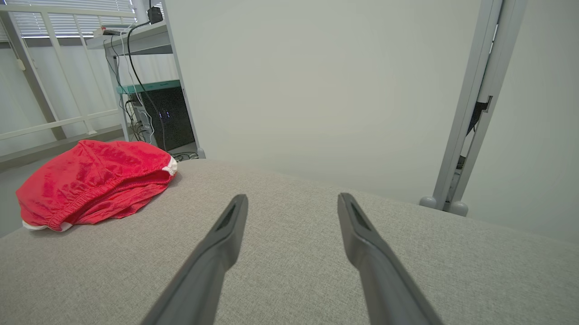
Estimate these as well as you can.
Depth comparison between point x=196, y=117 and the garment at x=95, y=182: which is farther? point x=196, y=117
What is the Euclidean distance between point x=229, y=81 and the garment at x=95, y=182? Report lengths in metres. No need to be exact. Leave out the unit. 0.60
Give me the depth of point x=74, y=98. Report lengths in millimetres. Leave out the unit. 1722
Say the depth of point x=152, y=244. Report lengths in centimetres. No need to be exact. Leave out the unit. 29
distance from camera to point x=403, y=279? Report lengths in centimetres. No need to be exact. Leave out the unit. 7
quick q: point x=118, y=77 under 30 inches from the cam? No.
